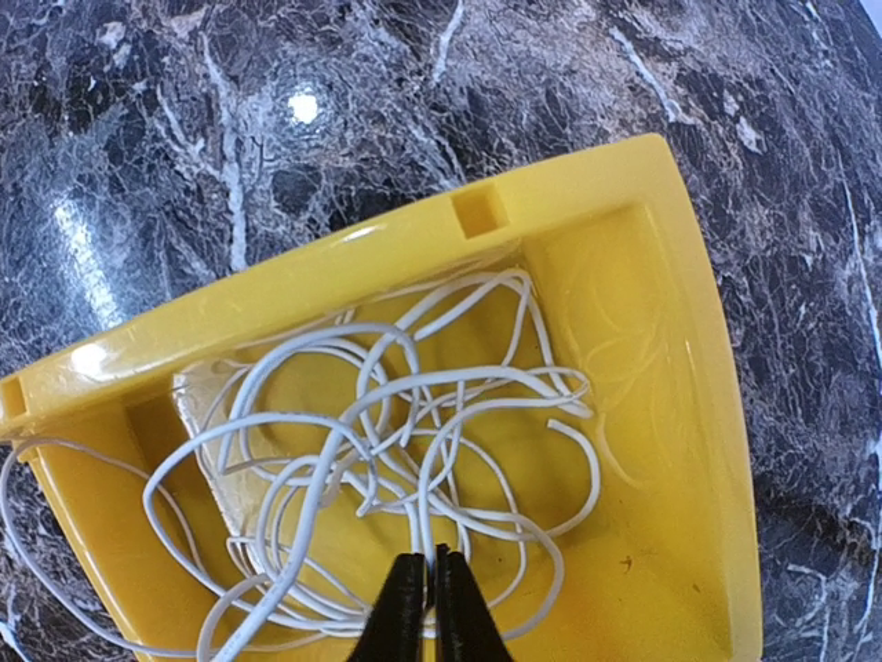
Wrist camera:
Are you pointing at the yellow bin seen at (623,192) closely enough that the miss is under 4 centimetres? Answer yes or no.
No
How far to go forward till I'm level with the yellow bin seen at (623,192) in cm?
0.7
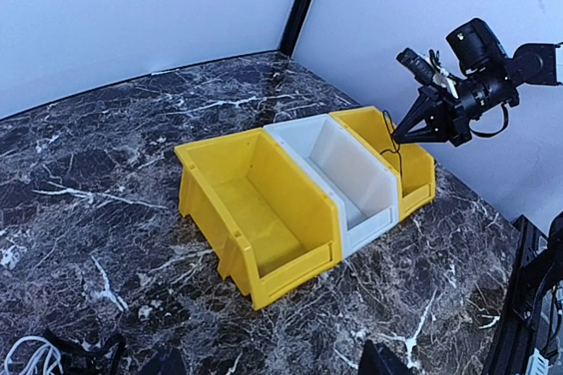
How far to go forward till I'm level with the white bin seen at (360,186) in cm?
35.8
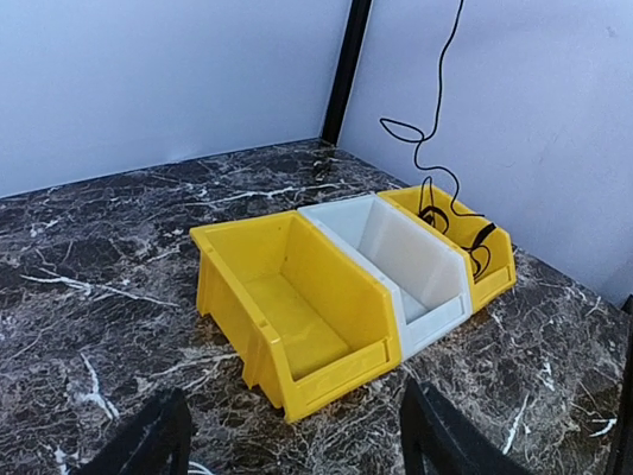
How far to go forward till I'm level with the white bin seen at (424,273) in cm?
29.1
